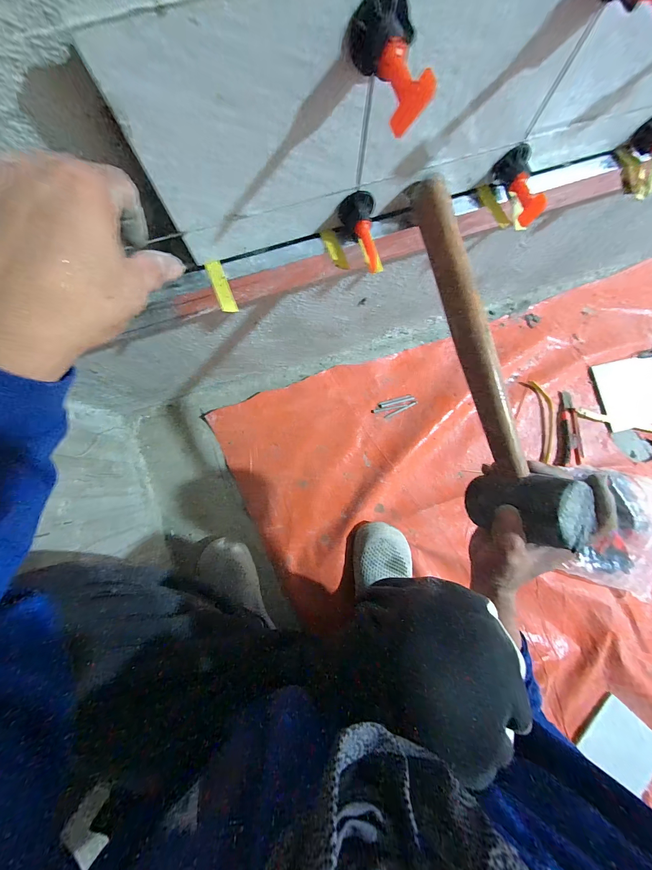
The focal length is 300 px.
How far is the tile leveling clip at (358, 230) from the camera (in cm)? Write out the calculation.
Opposite edges: (360, 190), (370, 272)
Actual size parallel to the image plane ≈ 7.4 cm
Size in pixels = sqrt((370 - 360)^2 + (272 - 190)^2) = 83 px
Distance = focal length * actual size / size in pixels = 300 * 7.4 / 83 = 26.7 cm
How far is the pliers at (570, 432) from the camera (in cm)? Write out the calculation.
Opposite edges: (563, 391), (571, 464)
Actual size parallel to the image plane ≈ 15.6 cm
Size in pixels = sqrt((571 - 563)^2 + (464 - 391)^2) = 73 px
Distance = focal length * actual size / size in pixels = 300 * 15.6 / 73 = 64.1 cm
